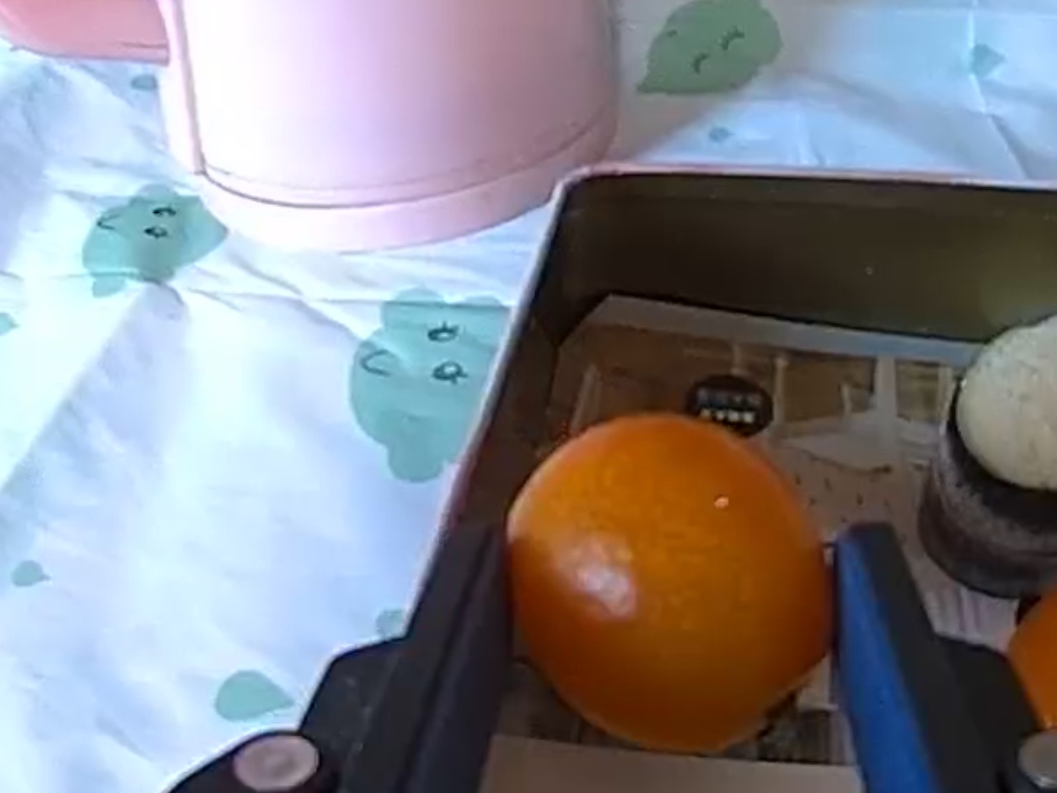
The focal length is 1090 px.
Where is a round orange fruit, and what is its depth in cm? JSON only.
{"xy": [665, 560], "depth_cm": 10.9}
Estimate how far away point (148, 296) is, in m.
0.266
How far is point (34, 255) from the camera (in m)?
0.282
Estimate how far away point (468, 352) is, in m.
0.251
